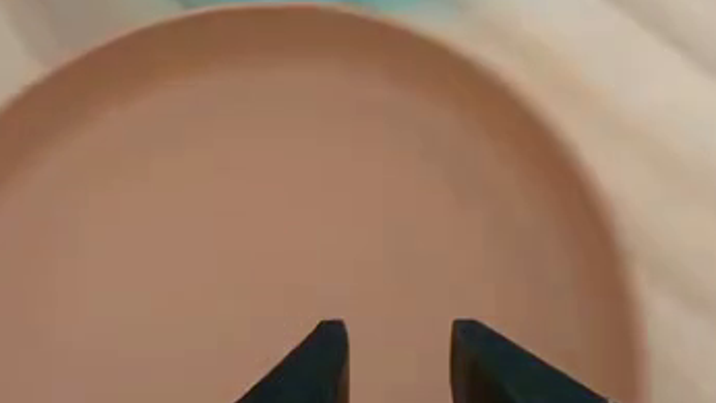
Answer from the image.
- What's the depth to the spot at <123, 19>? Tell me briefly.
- Seen from the camera, the spot at <123, 19> lies at a depth of 0.222 meters.
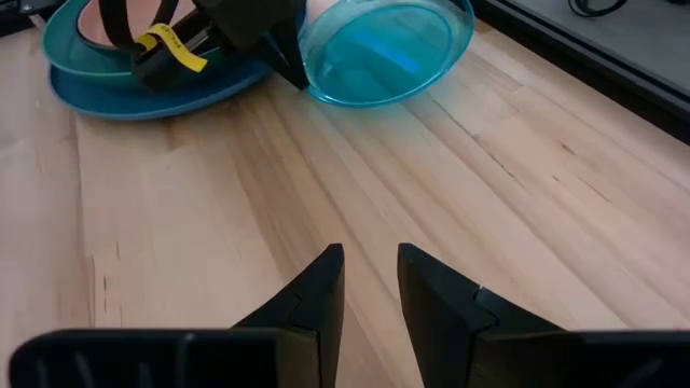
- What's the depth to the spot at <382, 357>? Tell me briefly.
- Seen from the camera, the spot at <382, 357> lies at a depth of 0.180 meters.
